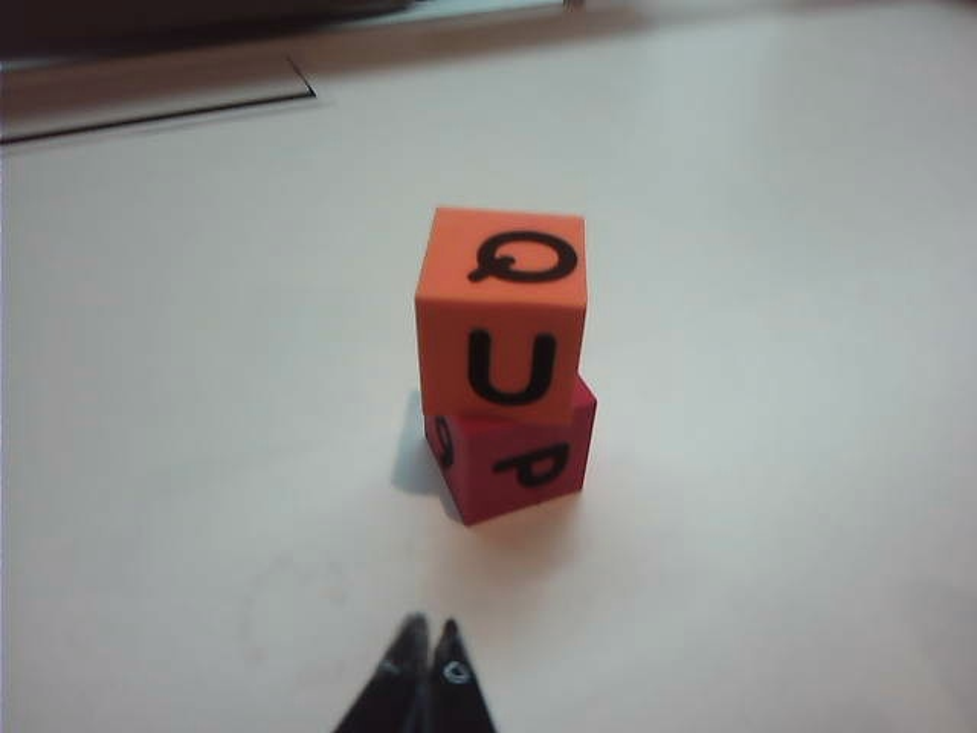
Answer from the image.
### Compute the real length of the stacked blocks @ (x=504, y=368).
(a) 115 millimetres
(b) 232 millimetres
(a)

### Does a 70 millimetres opening suffice to grasp the stacked blocks @ (x=504, y=368) across its width?
(a) No
(b) Yes
(b)

